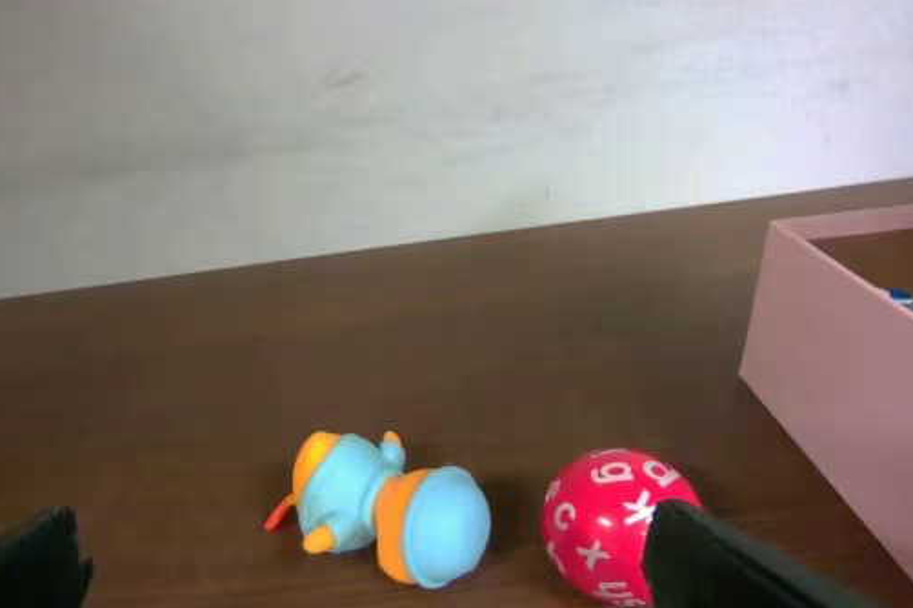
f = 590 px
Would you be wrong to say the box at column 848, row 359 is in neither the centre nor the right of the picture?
yes

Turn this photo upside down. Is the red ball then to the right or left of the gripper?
left

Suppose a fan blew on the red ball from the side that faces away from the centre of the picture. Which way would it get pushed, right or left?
left

